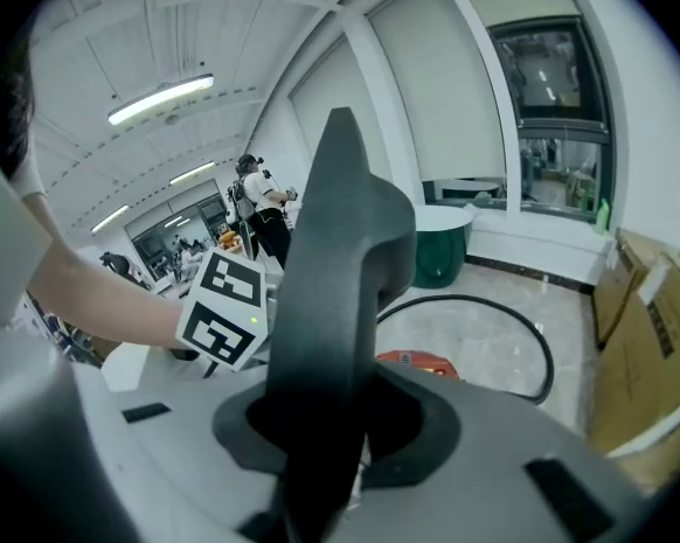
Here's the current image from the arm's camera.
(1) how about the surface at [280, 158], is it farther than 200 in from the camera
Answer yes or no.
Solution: no
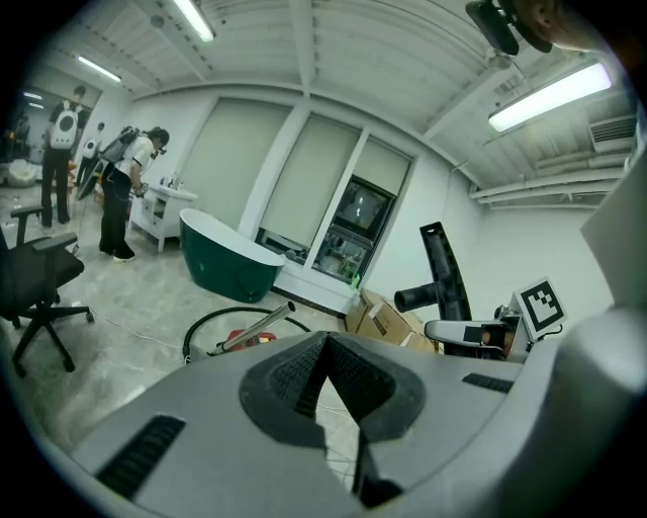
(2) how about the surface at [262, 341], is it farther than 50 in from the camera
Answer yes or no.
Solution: no
